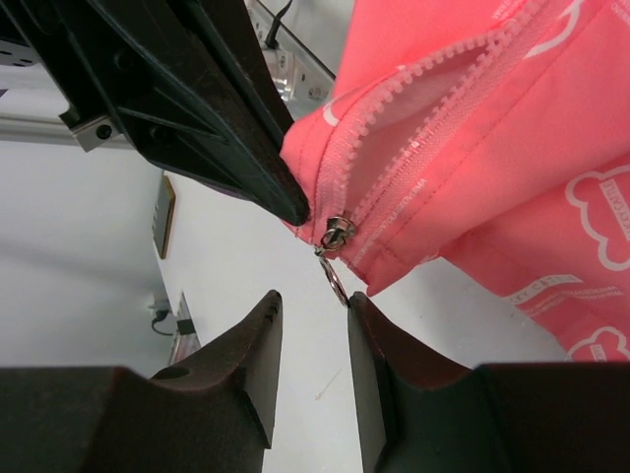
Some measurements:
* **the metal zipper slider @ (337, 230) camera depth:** 4.6 inches.
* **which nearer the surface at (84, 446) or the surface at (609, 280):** The surface at (84, 446).
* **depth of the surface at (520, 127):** 4.0 inches.
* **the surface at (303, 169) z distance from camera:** 4.4 inches.
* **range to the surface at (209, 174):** 5.5 inches.
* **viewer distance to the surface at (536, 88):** 4.0 inches.
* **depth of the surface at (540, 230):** 5.2 inches.
